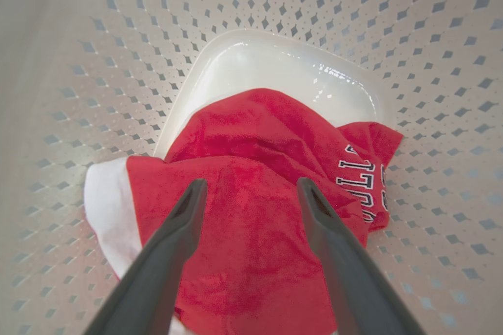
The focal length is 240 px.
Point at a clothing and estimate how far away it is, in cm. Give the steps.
Location: (256, 141)
Endpoints: (194, 332), (271, 90)
Size in the image = sqrt((271 - 194)^2 + (332 - 90)^2) = 254 px
Real size: about 18.0 cm
Distance from the camera = focal length * real size / size in the image = 240 * 18.0 / 254 = 17.0 cm
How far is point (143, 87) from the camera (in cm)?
18.2
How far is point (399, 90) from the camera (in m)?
0.168
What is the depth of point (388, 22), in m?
0.149
